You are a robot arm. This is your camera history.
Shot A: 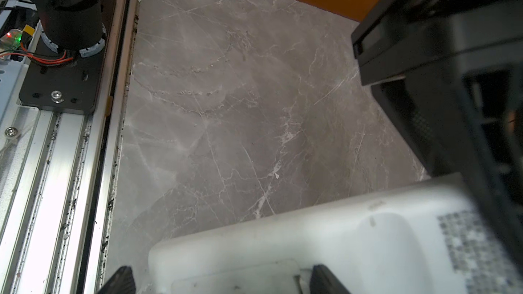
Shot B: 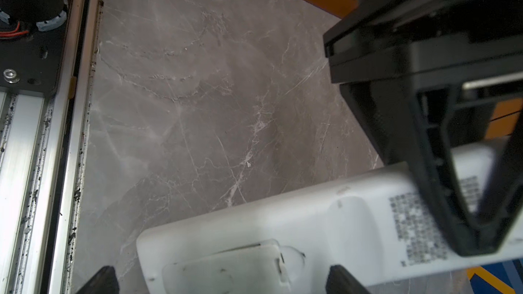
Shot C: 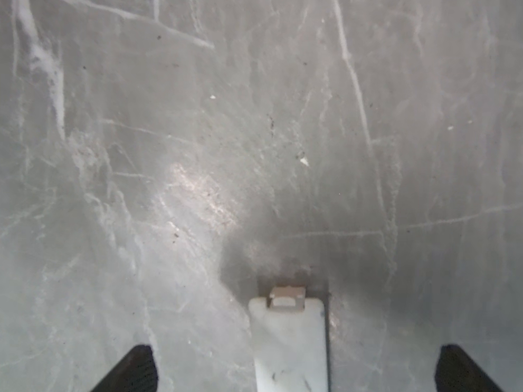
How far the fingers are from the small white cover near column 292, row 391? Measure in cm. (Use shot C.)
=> about 3.6cm
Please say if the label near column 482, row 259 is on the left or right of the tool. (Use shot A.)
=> right
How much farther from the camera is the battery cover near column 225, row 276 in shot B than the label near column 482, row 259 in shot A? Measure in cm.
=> 3.4cm
